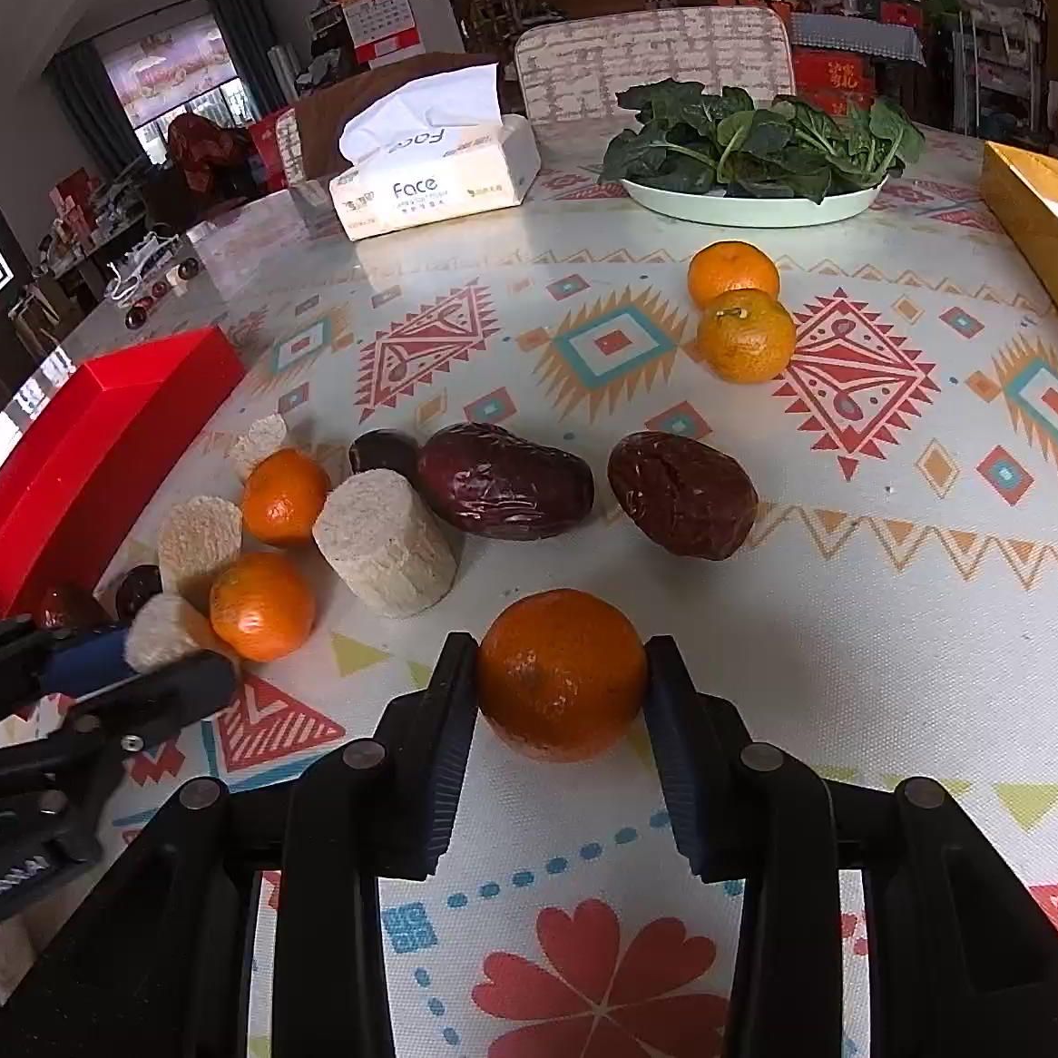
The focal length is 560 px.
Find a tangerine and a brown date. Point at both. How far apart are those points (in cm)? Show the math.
Tangerine: at (561, 662), depth ≈ 10.1 cm
Brown date: at (490, 482), depth ≈ 14.6 cm
Gap across the image ≈ 4.0 cm
Depth gap = 14.6 − 10.1 = 4.5 cm
Distance = √(gap across the image² + depth gap²) = √(4.0² + 4.5²) = 6.0 cm
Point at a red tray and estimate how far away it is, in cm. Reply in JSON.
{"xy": [102, 429], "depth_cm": 30.6}
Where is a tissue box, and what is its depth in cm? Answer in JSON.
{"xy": [435, 175], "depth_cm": 32.4}
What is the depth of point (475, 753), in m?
0.125
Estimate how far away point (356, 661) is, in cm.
14.8
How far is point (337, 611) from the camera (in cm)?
16.2
